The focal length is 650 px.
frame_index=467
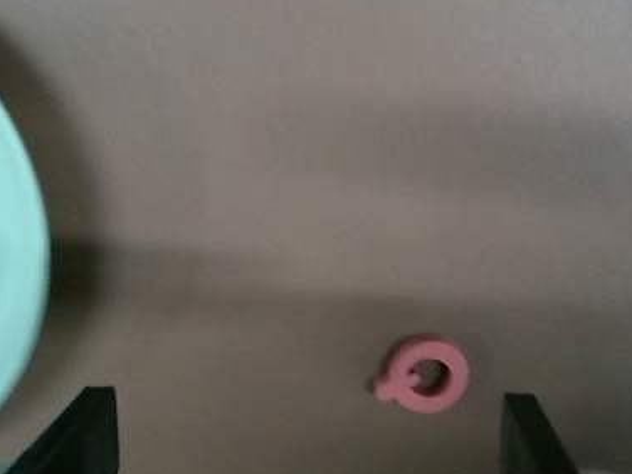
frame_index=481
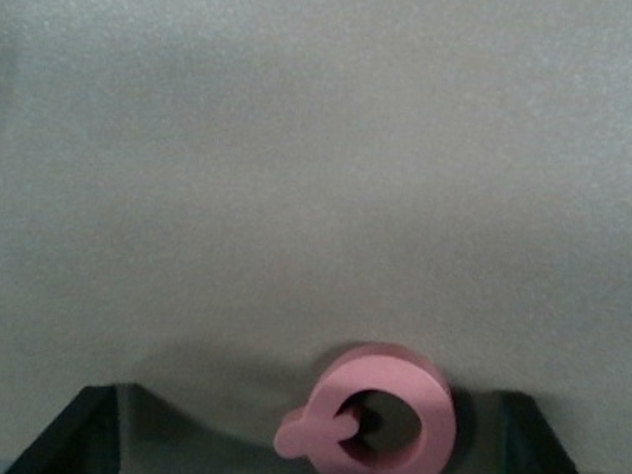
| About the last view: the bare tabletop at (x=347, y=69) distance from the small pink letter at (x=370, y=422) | 77 millimeters. |
